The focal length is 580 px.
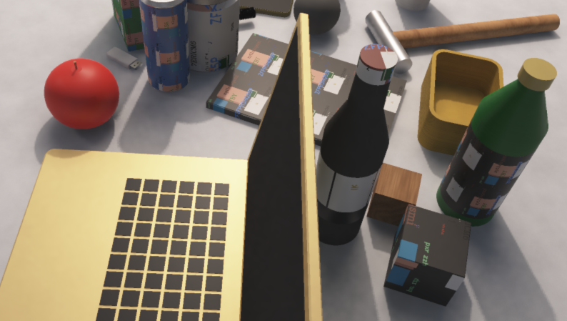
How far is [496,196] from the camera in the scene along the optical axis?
1.983ft

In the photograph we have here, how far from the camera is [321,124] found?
28.06 inches

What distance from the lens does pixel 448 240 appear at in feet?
1.833

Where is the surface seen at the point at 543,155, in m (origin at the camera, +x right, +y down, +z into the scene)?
(0.325, -0.006, 0.728)

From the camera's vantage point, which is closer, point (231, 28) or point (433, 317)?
point (433, 317)

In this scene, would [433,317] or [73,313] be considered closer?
[73,313]

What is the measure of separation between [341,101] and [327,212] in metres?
0.213

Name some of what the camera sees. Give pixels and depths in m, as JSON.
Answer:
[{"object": "hammer", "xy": [452, 33], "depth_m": 0.839}, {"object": "box", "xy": [428, 255], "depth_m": 0.546}, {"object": "bottle", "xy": [497, 145], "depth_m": 0.551}, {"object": "bin", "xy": [453, 97], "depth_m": 0.778}]

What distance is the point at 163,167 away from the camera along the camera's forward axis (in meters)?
0.644

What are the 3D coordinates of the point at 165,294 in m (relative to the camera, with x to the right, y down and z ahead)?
(-0.111, 0.126, 0.545)

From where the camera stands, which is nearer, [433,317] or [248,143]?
[433,317]

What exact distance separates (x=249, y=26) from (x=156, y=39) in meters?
0.204

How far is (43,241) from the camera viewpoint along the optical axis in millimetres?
571

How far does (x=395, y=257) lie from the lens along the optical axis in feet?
1.834

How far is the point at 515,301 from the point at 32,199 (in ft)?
1.664

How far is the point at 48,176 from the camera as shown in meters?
0.622

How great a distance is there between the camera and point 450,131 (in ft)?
2.246

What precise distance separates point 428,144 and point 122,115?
37.5 cm
